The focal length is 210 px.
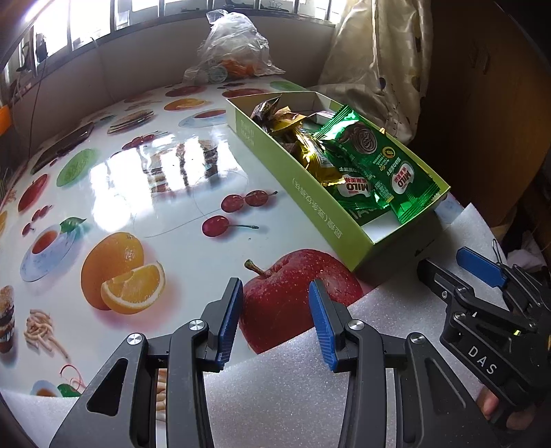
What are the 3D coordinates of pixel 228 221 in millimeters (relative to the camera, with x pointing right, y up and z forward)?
(-35, 8, 157)

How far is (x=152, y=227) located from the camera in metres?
0.147

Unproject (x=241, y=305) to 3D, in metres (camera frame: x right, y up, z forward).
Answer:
(-0.018, -0.041, 0.112)

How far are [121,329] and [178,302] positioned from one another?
4.7 centimetres

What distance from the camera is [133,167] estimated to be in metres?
0.191

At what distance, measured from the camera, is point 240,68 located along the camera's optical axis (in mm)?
399

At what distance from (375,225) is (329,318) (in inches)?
4.29

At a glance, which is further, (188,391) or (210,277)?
(210,277)

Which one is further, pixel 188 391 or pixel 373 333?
pixel 373 333

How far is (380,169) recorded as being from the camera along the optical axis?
0.165 metres

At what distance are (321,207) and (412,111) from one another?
636 mm

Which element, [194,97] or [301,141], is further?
[194,97]

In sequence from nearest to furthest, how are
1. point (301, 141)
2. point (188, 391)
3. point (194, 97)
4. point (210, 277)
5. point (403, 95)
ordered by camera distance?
1. point (188, 391)
2. point (210, 277)
3. point (301, 141)
4. point (194, 97)
5. point (403, 95)

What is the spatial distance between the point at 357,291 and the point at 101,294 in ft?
0.597

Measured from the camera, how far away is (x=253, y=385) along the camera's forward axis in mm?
89

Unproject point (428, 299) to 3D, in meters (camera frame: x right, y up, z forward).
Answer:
(0.116, -0.051, 0.123)

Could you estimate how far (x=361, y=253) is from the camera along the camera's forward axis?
0.395ft

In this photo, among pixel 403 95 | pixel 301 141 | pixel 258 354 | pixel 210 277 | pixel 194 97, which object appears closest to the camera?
pixel 258 354

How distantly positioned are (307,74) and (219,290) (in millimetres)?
769

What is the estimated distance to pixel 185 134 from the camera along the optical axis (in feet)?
0.768

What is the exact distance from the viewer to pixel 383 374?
4.9cm

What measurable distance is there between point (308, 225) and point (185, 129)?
0.213m

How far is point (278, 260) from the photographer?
0.141 metres
